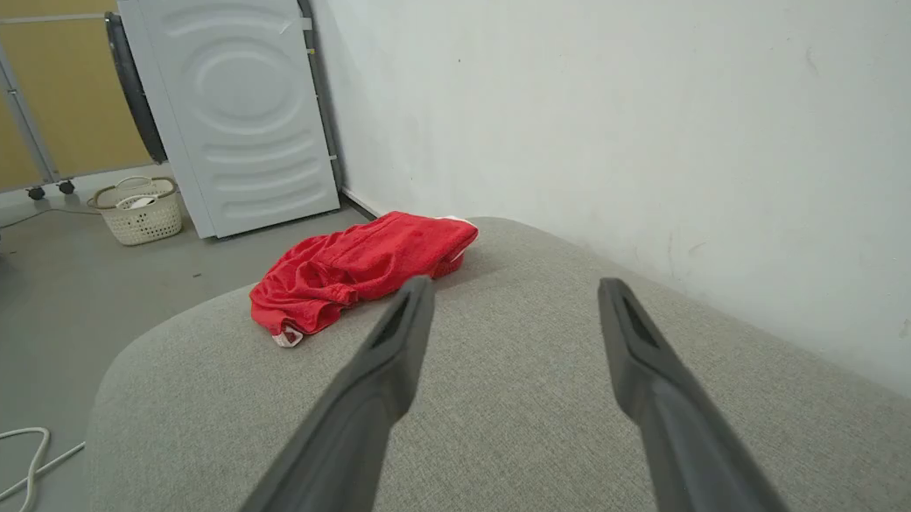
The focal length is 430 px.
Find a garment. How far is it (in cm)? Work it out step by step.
Position in the image: (351, 265)
Endpoints: (252, 314), (457, 218)
Apparent size = sqrt((457 - 252)^2 + (314 - 218)^2) = 226 px
Real size: about 22.0 cm
Distance from the camera = focal length * real size / apparent size = 430 * 22.0 / 226 = 41.9 cm
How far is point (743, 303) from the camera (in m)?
0.531
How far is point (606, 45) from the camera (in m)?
0.581
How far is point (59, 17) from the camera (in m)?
1.674
